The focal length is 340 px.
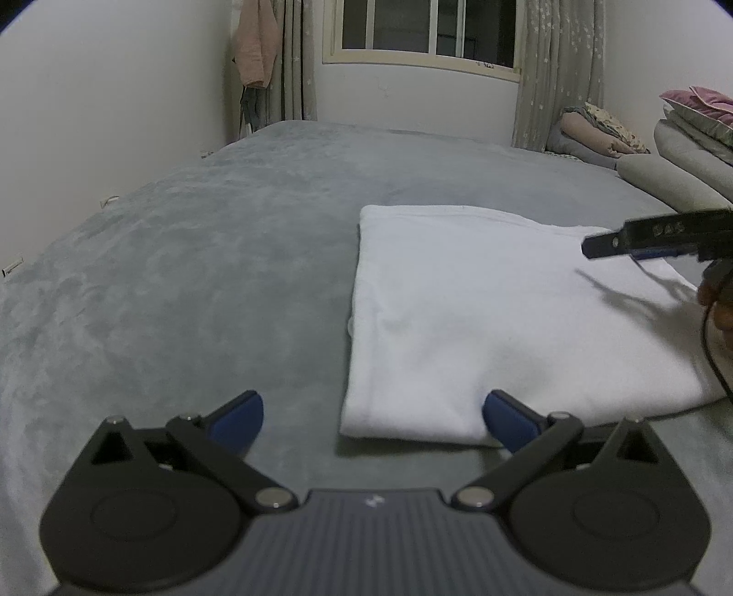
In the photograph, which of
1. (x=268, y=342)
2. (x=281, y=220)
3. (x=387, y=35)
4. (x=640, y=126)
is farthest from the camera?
(x=387, y=35)

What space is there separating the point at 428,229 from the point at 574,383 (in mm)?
181

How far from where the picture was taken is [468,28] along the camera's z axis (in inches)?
70.54

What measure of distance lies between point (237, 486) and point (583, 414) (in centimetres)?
15.0

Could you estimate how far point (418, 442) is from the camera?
0.446 ft

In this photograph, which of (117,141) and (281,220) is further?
(117,141)

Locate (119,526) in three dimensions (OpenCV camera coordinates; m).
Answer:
(-0.048, 0.039, 0.040)

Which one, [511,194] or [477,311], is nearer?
[477,311]

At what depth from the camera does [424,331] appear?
18.1cm

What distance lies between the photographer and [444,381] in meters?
0.15

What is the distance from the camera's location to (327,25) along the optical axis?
5.579ft

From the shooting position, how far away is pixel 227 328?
183 millimetres

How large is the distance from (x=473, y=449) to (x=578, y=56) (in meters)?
2.84

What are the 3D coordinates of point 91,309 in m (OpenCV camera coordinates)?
(-0.201, -0.004, 0.179)

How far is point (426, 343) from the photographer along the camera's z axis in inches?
6.84

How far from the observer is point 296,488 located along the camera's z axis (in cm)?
11.2

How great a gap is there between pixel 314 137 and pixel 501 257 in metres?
0.85

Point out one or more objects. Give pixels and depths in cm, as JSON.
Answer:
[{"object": "grey bed", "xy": [193, 275], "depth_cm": 22.5}]
